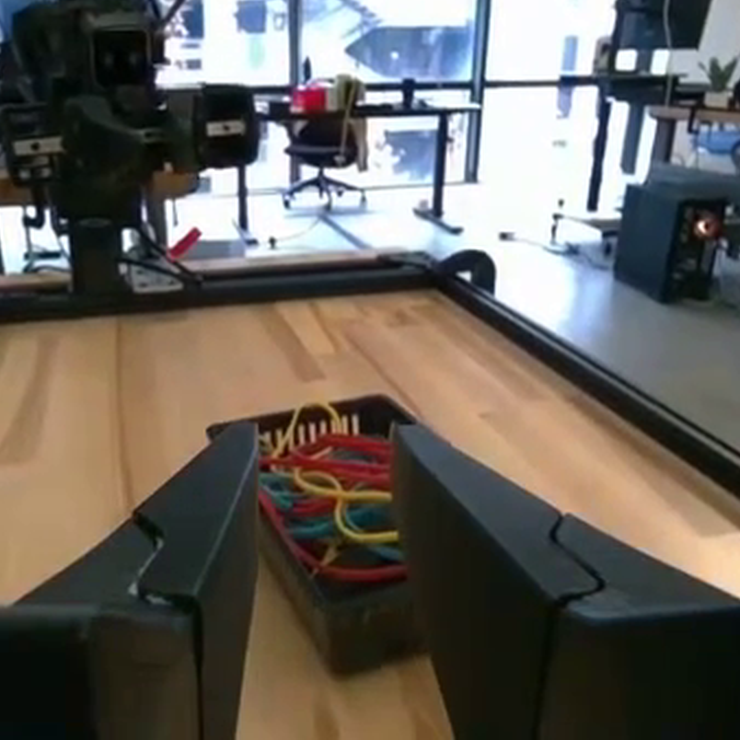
> The bin at (x=331, y=611): nearer than 0.1 meters to the end effector's fingertips?
no
